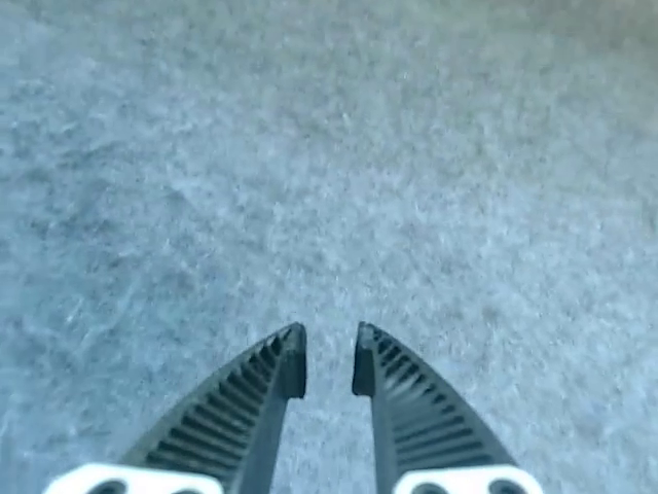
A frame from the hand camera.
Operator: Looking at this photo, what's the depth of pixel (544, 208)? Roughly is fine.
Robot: 11in.
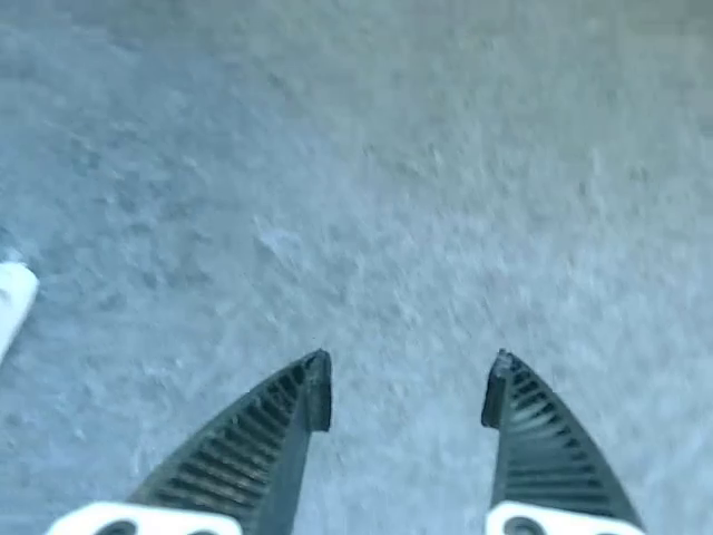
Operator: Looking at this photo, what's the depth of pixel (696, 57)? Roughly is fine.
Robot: 12in.
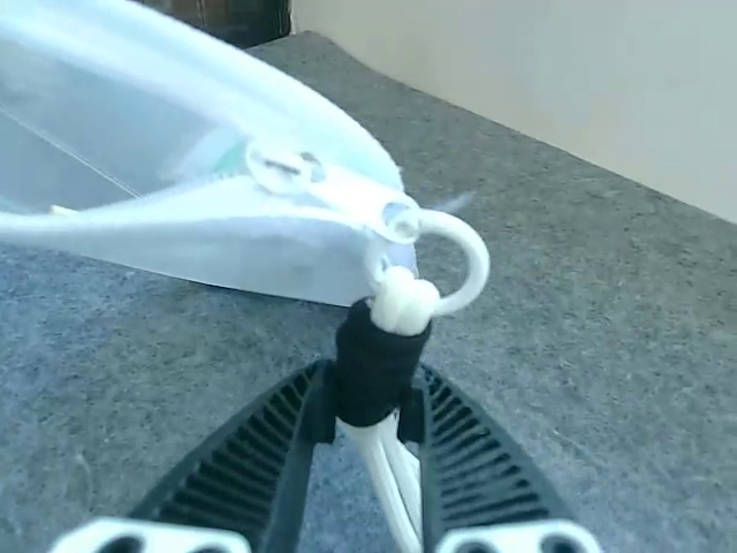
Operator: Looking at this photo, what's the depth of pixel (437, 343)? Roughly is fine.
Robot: 11in.
